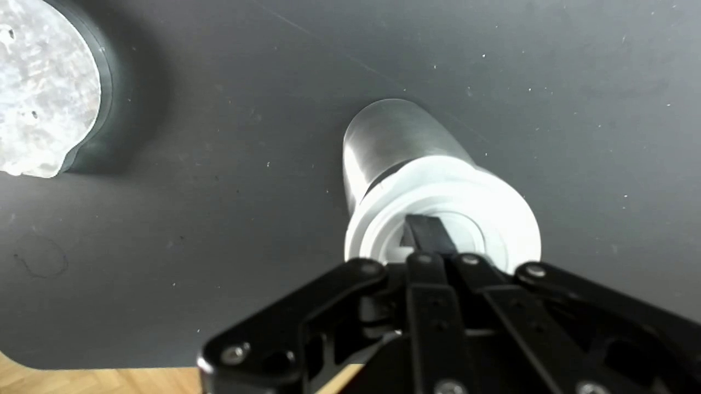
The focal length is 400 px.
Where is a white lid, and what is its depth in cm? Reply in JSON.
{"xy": [441, 187], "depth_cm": 16.4}
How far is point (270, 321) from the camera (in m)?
0.096
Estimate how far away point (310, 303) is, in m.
0.104
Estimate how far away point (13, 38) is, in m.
0.348
